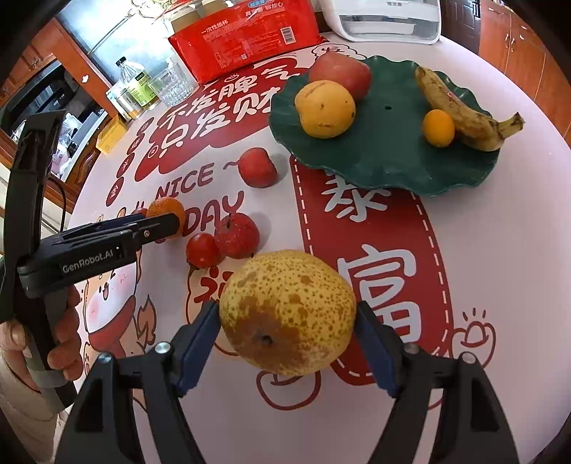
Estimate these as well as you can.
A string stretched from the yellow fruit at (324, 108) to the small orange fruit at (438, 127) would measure 0.097 meters.
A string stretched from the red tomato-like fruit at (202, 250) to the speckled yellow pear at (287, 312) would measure 0.098 meters.
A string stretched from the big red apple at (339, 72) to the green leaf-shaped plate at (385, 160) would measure 0.098 meters.
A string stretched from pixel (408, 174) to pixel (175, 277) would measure 0.210 meters.
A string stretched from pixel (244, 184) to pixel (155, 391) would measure 0.178 meters.
